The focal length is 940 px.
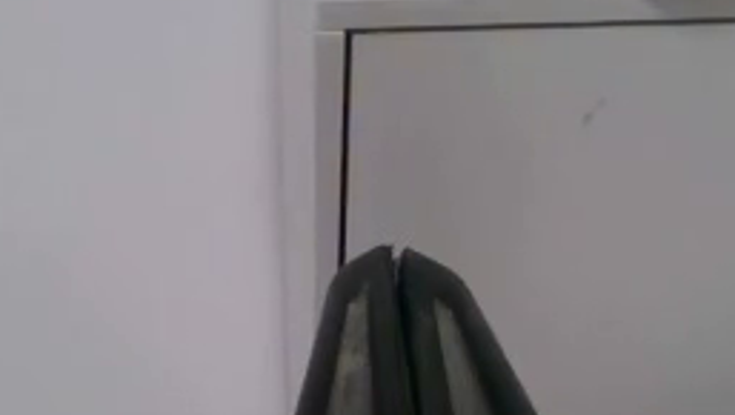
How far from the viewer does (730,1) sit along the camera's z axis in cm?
34.4

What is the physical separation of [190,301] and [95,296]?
78 millimetres

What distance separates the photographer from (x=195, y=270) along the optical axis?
75.5 cm

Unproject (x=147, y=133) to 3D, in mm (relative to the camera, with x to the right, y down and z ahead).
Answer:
(-164, -53, 682)

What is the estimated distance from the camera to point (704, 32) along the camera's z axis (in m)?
0.350

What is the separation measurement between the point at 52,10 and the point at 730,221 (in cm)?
45.0

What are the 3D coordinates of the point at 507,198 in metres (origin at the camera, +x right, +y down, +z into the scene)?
(0.054, -0.003, 0.377)

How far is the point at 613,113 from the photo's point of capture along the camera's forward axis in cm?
36.2

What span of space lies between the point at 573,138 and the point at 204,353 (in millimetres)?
520

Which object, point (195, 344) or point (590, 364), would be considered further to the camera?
point (195, 344)

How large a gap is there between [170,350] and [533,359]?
44.9cm

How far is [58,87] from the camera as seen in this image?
25.78 inches

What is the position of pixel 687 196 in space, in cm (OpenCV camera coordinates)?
(12.9, -0.4, 39.2)

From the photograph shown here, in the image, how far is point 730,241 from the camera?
1.350 ft

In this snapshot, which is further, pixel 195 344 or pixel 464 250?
pixel 195 344

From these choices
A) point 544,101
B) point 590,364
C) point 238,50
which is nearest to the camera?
point 544,101

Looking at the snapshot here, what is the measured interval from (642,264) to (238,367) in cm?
49.1

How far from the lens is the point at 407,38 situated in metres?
0.329

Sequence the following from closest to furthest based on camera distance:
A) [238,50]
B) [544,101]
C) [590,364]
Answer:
[544,101]
[590,364]
[238,50]

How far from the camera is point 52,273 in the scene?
73.8cm

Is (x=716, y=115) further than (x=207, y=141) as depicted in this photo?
No

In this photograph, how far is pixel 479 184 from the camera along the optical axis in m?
0.370

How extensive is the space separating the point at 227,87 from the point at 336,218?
0.330 meters
